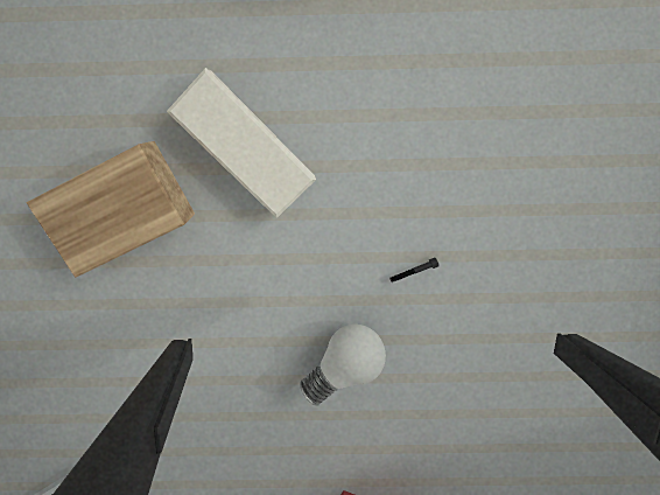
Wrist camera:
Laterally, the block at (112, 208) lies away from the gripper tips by 9.5cm left.
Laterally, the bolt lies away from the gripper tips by 3.7cm right.
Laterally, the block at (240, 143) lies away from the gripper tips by 4.2cm left.
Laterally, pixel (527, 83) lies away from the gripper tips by 7.9cm right.
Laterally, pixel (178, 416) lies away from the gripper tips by 8.0cm left.
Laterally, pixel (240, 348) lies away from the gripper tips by 4.6cm left.
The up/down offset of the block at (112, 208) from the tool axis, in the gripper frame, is 2.5cm up.
